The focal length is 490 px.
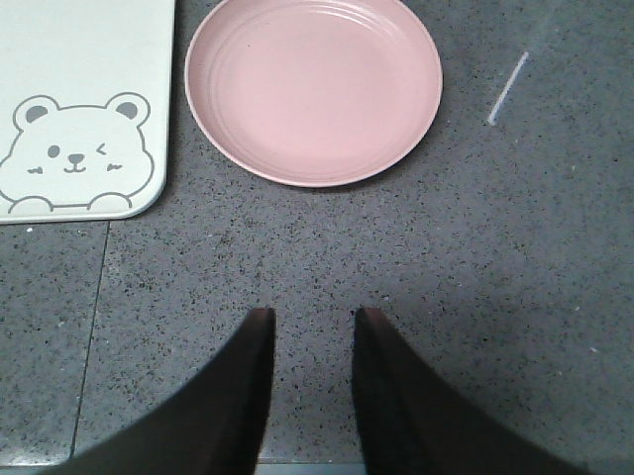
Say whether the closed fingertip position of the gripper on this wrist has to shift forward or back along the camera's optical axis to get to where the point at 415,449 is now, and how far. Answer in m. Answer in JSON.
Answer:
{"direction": "back", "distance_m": 0.056}

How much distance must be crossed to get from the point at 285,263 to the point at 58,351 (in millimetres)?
161

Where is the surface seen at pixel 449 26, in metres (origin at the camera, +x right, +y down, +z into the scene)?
(0.116, -0.174, 0.437)

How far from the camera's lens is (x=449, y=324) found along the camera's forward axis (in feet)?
1.121

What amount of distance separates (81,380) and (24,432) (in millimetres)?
44

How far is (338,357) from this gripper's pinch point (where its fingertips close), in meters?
0.221

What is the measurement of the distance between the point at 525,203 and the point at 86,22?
0.390 meters

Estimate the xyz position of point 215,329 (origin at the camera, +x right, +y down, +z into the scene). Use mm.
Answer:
(-70, 73, 337)

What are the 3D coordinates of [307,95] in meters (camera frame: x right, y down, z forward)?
(-0.008, -0.103, 0.397)

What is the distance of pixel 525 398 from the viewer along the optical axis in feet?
1.068

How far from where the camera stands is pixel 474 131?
1.308 feet

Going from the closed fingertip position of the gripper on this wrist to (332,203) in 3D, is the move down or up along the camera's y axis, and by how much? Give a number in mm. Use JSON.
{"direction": "up", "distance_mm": 45}

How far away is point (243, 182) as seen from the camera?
0.375m

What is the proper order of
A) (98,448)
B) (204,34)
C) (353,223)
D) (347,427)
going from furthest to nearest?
(204,34)
(353,223)
(347,427)
(98,448)

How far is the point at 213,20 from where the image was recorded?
1.311ft

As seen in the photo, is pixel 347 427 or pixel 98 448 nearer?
pixel 98 448

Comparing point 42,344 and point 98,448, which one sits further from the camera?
point 42,344

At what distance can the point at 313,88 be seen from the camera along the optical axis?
400 millimetres

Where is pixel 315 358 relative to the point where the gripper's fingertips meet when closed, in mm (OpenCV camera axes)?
(-2, 62, 211)

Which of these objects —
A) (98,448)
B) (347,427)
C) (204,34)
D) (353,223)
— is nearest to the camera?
(98,448)

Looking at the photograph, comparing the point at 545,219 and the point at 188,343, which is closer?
the point at 188,343

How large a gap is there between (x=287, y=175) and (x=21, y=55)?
0.819 ft

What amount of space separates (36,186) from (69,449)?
0.610 ft

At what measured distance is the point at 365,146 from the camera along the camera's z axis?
0.378 meters

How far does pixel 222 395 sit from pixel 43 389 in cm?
30.3

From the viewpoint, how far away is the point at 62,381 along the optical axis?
323 mm

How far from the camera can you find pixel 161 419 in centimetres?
7.1
